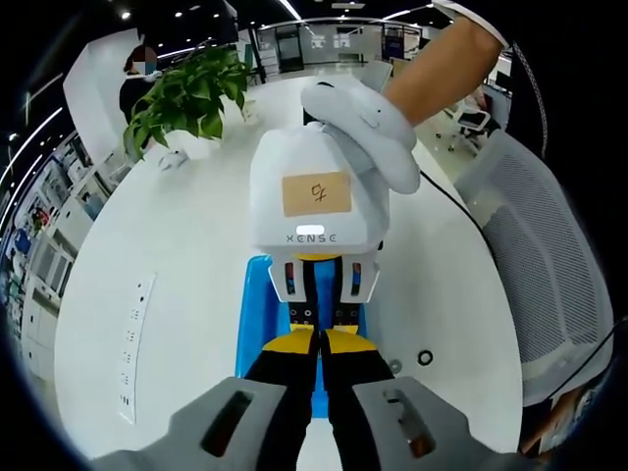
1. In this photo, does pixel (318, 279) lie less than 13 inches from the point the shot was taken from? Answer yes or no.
yes
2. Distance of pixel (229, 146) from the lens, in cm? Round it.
54 centimeters
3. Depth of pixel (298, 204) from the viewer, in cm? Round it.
7 centimeters
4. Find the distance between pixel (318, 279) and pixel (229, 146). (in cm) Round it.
51 centimeters
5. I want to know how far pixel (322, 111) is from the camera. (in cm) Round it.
7 centimeters
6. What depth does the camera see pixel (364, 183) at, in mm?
77 millimeters
